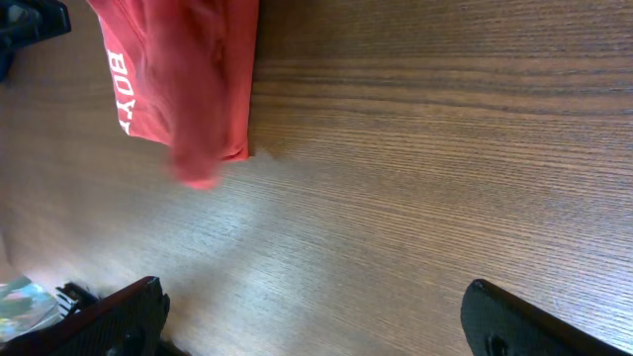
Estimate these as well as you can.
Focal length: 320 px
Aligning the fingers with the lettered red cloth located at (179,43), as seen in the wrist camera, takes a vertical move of 0.064 m up.
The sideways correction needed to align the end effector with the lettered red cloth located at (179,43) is 0.100 m left.
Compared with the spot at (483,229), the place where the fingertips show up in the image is lower.
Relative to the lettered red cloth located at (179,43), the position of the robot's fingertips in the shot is lower.
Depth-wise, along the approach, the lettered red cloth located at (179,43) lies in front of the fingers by 0.182 m.
